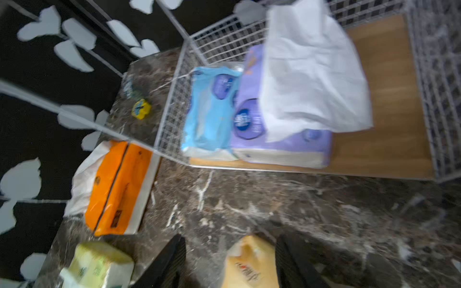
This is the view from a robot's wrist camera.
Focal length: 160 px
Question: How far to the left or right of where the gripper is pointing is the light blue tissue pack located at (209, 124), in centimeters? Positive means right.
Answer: -2.9

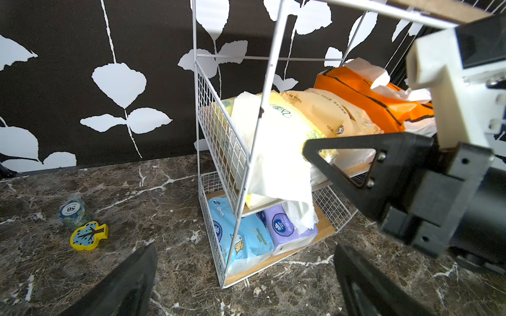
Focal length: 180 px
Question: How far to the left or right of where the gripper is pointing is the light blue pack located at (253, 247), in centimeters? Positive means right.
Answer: 1.0

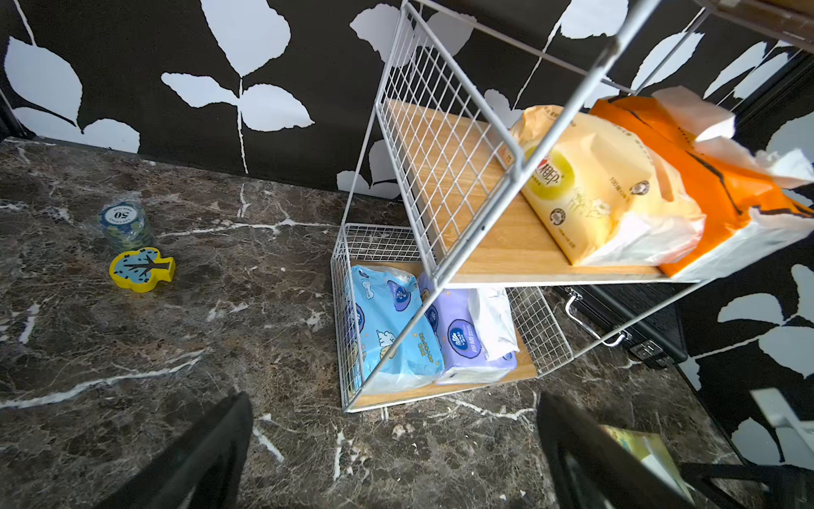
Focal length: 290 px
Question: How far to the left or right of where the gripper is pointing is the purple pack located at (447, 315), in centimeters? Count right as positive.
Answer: 6.0

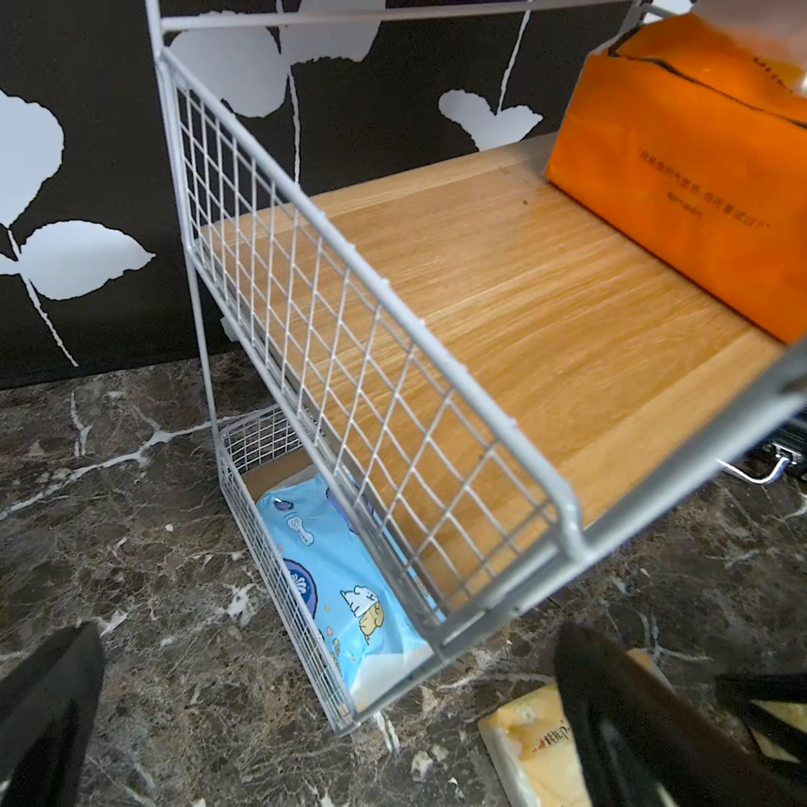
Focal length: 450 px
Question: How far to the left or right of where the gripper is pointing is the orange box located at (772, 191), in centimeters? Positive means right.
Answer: 17.4

